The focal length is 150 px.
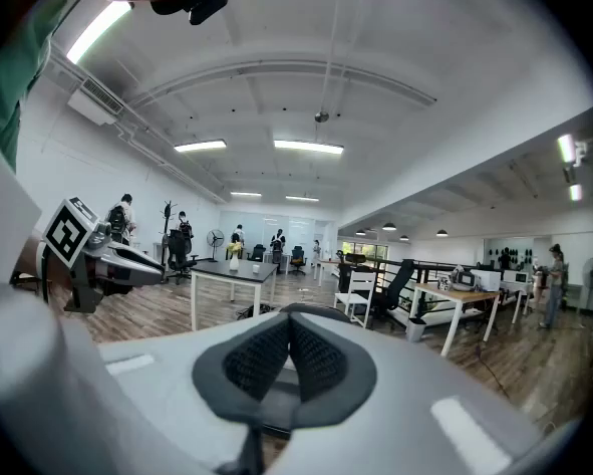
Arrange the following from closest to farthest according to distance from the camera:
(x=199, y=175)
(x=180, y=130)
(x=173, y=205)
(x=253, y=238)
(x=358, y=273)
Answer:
(x=358, y=273), (x=180, y=130), (x=173, y=205), (x=199, y=175), (x=253, y=238)

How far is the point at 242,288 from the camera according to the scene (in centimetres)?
325.5

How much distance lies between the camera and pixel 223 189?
586.8 centimetres

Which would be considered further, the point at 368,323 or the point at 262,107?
the point at 262,107

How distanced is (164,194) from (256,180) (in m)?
3.363

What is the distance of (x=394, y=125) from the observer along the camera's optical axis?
232.3 cm

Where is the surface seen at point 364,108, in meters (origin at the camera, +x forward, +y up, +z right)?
(2.184, 2.380, 1.284)

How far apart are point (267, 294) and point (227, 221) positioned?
161.25 inches

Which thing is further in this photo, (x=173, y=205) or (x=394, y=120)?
(x=173, y=205)

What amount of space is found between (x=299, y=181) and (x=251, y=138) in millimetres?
2695

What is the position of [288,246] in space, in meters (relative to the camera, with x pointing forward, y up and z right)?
(5.950, -0.359, -0.317)

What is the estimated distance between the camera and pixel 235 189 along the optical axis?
19.771ft

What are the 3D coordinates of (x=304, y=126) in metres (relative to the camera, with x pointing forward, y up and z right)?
(2.916, 2.470, 0.194)

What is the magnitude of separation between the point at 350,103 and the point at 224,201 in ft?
18.094

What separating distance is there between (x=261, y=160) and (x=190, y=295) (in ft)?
14.133

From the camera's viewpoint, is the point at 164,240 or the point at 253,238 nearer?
the point at 164,240

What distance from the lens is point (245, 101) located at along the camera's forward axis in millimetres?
2265

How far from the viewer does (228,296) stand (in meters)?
2.664

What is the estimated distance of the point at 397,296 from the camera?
6.402 feet

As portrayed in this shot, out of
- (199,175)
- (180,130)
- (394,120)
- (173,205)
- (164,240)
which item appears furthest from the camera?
(199,175)

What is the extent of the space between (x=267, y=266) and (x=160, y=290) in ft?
7.075

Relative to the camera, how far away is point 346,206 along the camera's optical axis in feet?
18.618

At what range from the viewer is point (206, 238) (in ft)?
19.041
